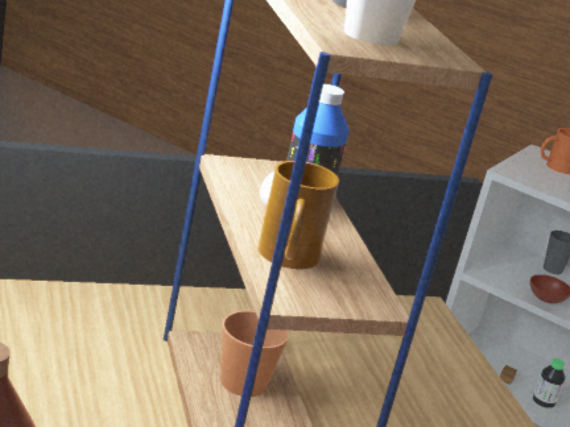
Pixel (x=359, y=183) appears at a camera distance of 1.6m.
The additional distance from the camera to pixel (x=218, y=341), beyond the mug at pixel (x=305, y=216), is 0.4m.
From the lens, pixel (x=347, y=223) is about 1.3m away.
From the viewpoint of this photo, pixel (x=374, y=208) is 1.6m away.
